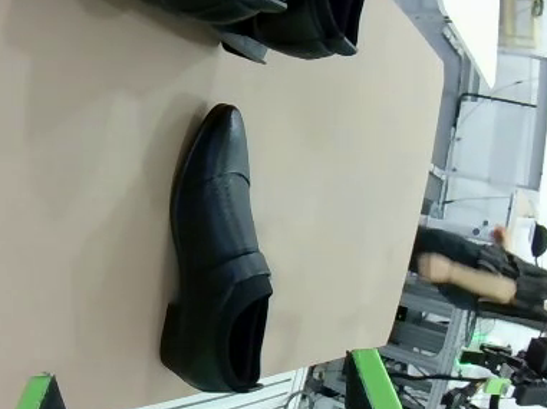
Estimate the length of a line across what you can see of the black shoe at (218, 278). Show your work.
True size: about 26.8 cm
Edges: (211, 391), (231, 106)
Apparent size = sqrt((231 - 211)^2 + (391 - 106)^2) = 286 px
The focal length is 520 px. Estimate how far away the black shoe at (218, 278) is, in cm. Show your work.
Depth = focal length * true size / apparent size = 520 * 26.8 / 286 = 48.7 cm
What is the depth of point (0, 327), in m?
0.379
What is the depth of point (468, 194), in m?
3.536
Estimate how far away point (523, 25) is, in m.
3.480
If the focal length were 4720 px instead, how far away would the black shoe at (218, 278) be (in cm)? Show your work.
Depth = focal length * true size / apparent size = 4720 * 26.8 / 286 = 442.3 cm
